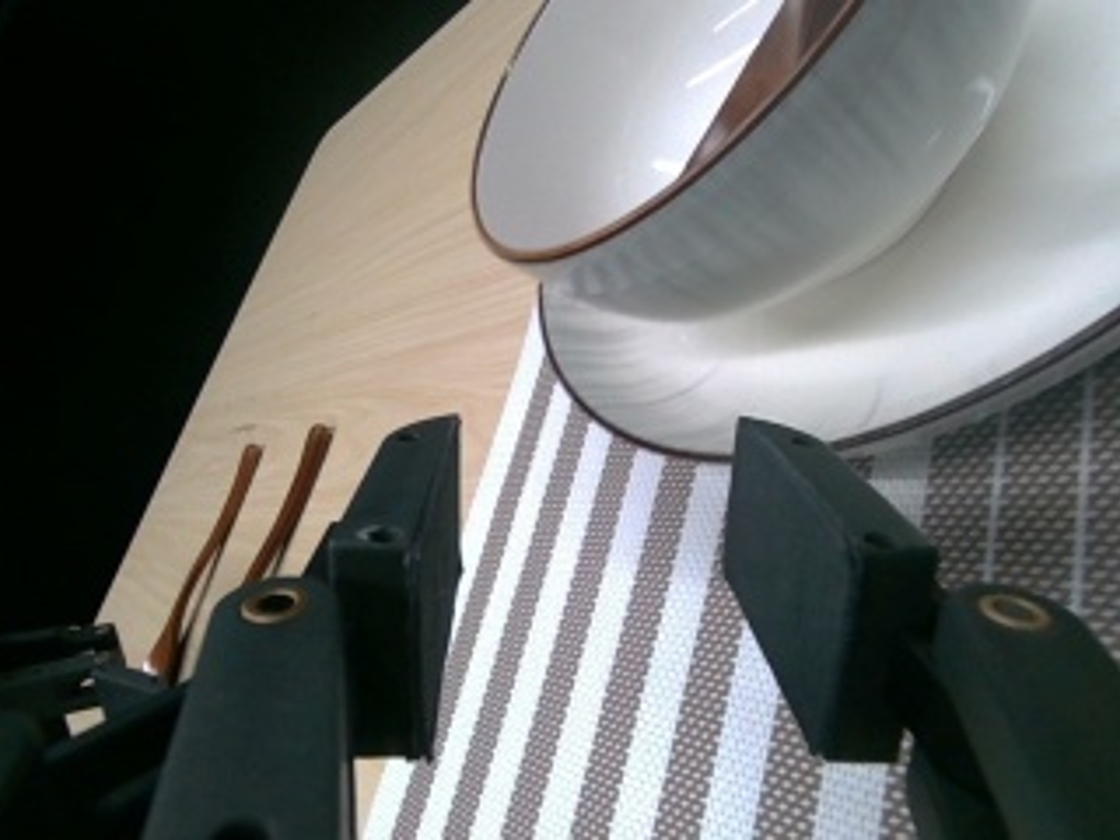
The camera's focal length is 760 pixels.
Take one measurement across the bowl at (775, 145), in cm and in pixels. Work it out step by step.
True span ≈ 10.3 cm
Edge pixels: (474, 161), (957, 161)
Apparent span = 957 - 474 = 483 px
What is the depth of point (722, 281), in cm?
13.2
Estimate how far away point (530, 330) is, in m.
0.281
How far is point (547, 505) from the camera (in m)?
0.227
